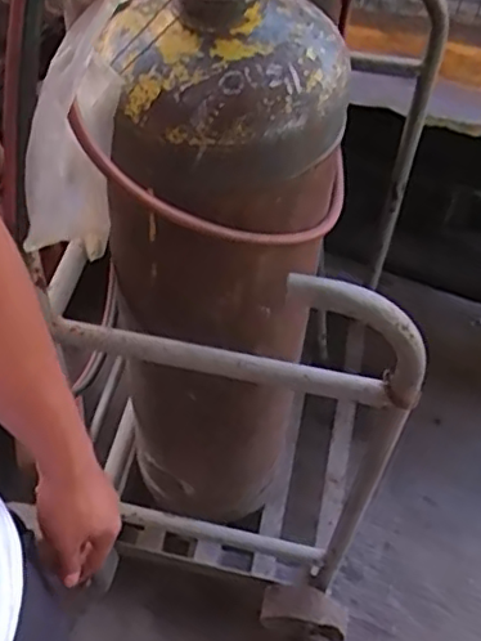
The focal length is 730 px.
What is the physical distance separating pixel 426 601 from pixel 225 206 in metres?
0.91

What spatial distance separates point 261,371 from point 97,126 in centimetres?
28.8

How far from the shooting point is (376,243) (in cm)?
136.9

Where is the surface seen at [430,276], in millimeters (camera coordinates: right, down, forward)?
(373, -88, 1471)

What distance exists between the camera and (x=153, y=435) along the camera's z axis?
3.577 ft

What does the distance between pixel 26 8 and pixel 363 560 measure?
3.543 feet

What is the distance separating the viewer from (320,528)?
1.28 metres

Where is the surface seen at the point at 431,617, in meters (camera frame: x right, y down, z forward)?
(0.323, 0.505, 1.263)

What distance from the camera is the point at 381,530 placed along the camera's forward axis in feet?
4.38

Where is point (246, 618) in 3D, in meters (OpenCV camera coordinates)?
(0.009, 0.506, 1.238)

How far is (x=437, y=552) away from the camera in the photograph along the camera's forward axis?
132.5cm

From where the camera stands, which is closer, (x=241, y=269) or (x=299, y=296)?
(x=299, y=296)

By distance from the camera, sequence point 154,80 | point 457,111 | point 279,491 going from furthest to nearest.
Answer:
point 279,491
point 457,111
point 154,80

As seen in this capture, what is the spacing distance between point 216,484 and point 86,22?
2.454 feet

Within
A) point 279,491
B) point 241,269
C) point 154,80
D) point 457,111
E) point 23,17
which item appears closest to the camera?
point 23,17

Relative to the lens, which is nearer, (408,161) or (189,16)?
(189,16)

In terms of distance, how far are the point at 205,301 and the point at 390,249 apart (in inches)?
28.73

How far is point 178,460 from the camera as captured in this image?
1.10 metres

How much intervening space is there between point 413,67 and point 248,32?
0.48 m

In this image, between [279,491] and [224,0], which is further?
[279,491]

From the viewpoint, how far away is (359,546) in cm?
131.8

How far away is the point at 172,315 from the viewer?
2.673 feet

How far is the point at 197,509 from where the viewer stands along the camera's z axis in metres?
1.16
